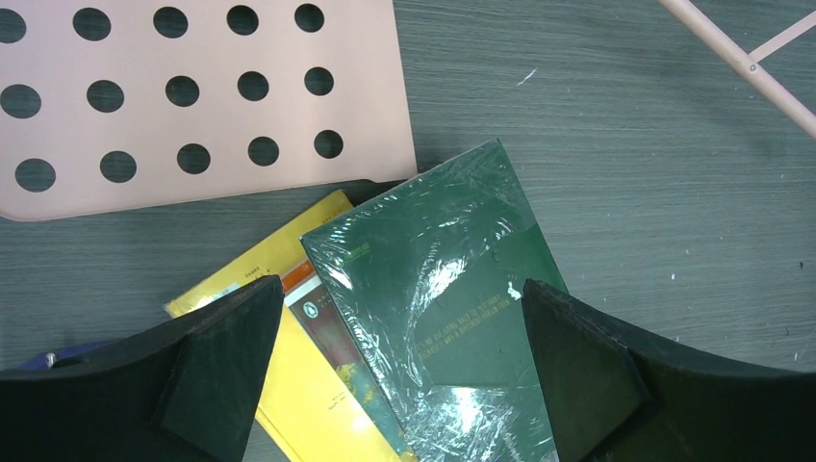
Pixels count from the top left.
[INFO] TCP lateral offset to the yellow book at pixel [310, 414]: left: 2.8 inches
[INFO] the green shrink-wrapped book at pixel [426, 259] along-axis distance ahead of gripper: 3.0 inches
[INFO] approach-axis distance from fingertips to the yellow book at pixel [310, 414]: 0.5 inches
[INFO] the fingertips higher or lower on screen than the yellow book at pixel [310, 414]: higher
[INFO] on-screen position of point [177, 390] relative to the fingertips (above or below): below
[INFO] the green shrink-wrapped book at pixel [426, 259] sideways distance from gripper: right: 0.6 inches
